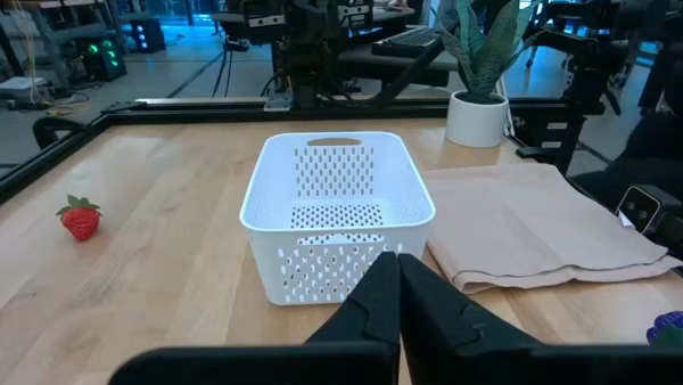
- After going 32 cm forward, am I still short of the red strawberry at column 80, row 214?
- No
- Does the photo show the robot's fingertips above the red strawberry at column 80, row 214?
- No
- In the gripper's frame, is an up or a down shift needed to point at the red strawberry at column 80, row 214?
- Down
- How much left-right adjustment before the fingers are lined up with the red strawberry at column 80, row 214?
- 30.0 cm to the left
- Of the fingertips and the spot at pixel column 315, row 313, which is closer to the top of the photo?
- The fingertips
